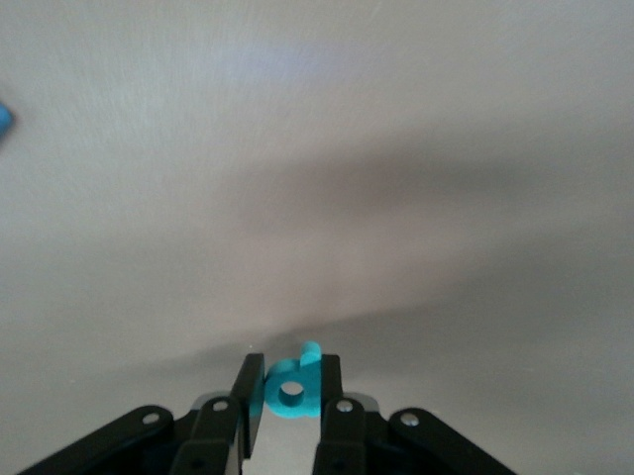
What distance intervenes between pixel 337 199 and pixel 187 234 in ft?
0.227

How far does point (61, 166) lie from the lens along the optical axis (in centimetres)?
16.6

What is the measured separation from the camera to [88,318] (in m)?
0.185

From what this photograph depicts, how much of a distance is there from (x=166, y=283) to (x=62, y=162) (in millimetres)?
69

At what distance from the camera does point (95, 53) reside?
0.505 feet

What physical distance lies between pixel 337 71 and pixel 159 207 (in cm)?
9.6

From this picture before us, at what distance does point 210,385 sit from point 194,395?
0.42 inches

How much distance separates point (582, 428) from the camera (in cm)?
19.8

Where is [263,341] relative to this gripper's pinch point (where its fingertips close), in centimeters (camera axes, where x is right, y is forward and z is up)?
(-1.7, 2.4, 0.9)

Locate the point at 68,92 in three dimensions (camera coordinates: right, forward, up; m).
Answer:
(-0.104, 0.158, 0.061)

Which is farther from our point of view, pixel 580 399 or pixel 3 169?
pixel 580 399

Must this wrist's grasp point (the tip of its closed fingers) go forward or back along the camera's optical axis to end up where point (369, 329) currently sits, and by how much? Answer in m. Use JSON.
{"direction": "forward", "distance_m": 0.021}

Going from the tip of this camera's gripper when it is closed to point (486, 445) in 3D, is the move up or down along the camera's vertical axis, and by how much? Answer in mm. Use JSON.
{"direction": "down", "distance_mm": 51}

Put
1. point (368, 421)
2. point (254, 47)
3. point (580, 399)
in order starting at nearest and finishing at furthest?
point (368, 421)
point (254, 47)
point (580, 399)

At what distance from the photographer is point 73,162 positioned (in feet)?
0.543

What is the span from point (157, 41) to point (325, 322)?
14.1 centimetres

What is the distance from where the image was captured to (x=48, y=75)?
0.156m

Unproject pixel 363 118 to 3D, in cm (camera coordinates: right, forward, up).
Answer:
(1.8, 15.9, 5.0)

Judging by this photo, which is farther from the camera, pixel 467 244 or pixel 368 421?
pixel 467 244

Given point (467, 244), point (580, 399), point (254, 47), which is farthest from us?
point (580, 399)

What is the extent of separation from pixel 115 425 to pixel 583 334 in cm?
20.1

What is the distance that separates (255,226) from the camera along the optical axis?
6.77 inches

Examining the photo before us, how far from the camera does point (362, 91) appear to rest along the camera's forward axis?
0.512ft

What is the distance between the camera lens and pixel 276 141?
16.2 centimetres

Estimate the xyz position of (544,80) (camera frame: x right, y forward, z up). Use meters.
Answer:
(0.091, 0.154, 0.064)

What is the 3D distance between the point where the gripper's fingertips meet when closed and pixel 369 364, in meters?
0.044
